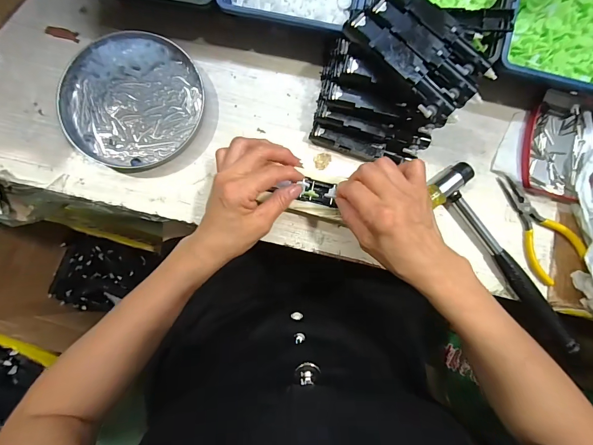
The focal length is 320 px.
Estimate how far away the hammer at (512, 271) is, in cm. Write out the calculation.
Edge pixels: (454, 164), (568, 353)
Real size across the line of sight: about 24.1 cm
Size in the image = sqrt((568 - 454)^2 + (353 - 164)^2) = 221 px
Depth = focal length * real size / size in the image = 320 * 24.1 / 221 = 34.9 cm
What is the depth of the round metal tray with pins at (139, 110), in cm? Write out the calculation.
Edge pixels: (57, 101), (204, 101)
Real size across the line of sight: about 15.9 cm
Size in the image = 204 - 57 = 147 px
Depth = focal length * real size / size in the image = 320 * 15.9 / 147 = 34.6 cm
